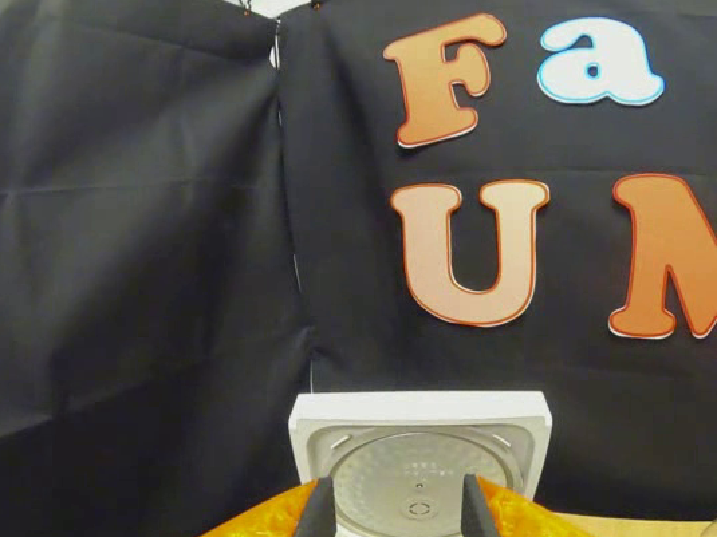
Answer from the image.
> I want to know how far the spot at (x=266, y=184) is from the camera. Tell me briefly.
Around 1027 millimetres.
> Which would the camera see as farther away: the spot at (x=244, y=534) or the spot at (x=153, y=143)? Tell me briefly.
The spot at (x=153, y=143) lies farther out.
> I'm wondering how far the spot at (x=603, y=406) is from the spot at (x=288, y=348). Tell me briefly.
Around 738 millimetres.
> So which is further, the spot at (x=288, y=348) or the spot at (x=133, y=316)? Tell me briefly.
The spot at (x=288, y=348) is deeper.
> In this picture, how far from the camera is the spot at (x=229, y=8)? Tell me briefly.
It's 927 millimetres away.
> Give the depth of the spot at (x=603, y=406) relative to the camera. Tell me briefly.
Roughly 630 millimetres from the viewpoint.
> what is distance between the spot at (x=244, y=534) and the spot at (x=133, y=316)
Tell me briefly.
I'd say 698 millimetres.
